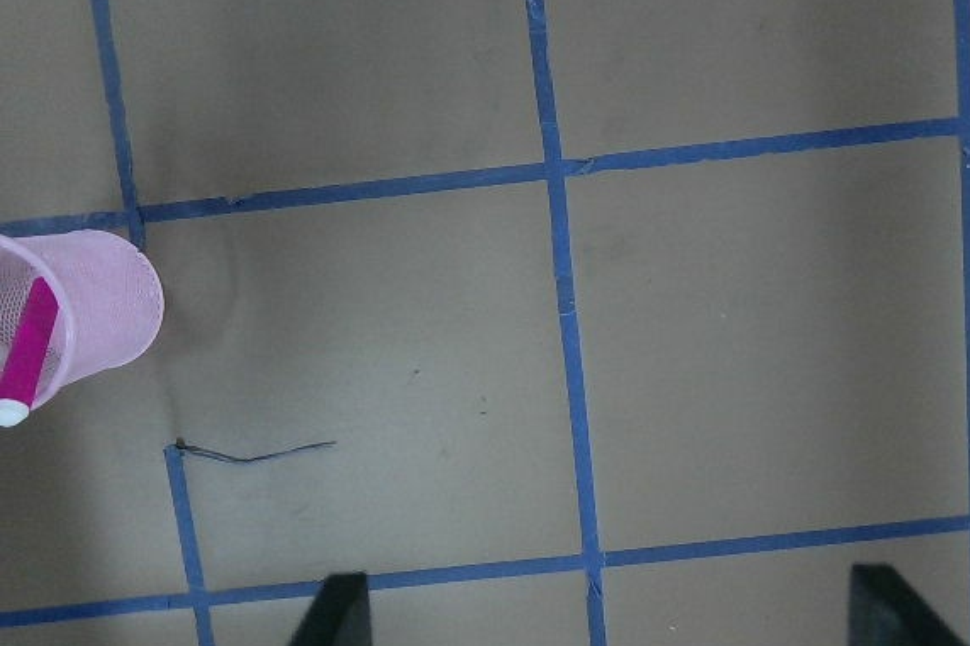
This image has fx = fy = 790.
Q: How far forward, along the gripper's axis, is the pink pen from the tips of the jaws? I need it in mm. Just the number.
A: 203
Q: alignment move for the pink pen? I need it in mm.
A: left: 253; up: 8
